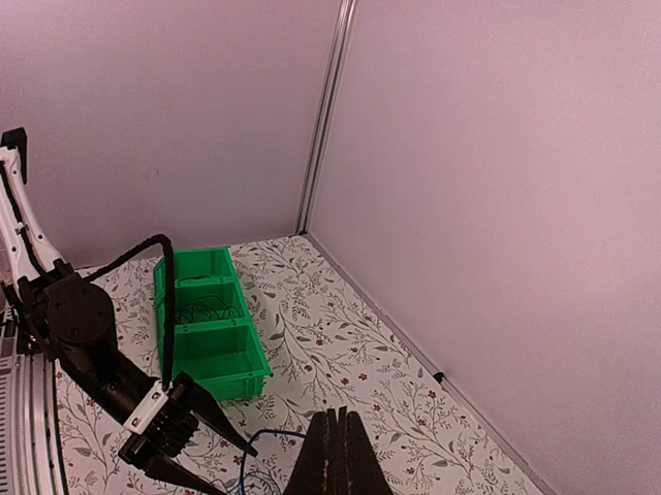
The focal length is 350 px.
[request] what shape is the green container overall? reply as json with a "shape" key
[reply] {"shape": "rectangular"}
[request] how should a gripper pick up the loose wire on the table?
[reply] pinch it gently, avoid snagging
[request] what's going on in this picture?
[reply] a robot arm with a black gripper reaches toward a loose wire on a floral-patterned table, with a green divided bin holding some wires behind it and plain pale walls around.
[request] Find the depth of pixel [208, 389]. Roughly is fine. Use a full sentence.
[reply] From the viewpoint of this photo, pixel [208, 389] is 50 centimetres away.
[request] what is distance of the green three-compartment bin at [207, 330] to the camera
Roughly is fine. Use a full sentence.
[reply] The camera is separated from the green three-compartment bin at [207, 330] by 57 centimetres.
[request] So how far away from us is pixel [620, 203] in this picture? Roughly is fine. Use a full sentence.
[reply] The range from the camera to pixel [620, 203] is 38 centimetres.
